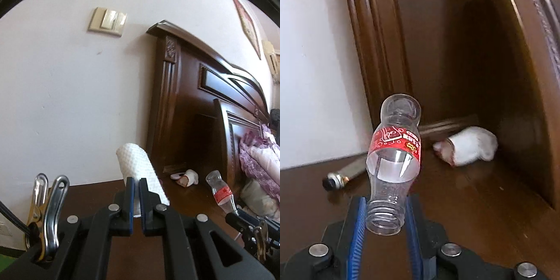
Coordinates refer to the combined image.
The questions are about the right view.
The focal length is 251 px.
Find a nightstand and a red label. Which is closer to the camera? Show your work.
Nightstand: at (468, 210), depth: about 24.4 cm
Red label: at (393, 149), depth: about 13.6 cm
Comparison: 13.6 < 24.4
Closer: red label
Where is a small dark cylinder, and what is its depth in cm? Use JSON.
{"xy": [342, 180], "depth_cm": 32.6}
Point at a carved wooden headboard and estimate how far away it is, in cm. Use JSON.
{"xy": [508, 7], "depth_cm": 23.0}
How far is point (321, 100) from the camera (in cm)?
38.6
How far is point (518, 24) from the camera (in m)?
0.226
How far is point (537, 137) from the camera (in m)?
0.238
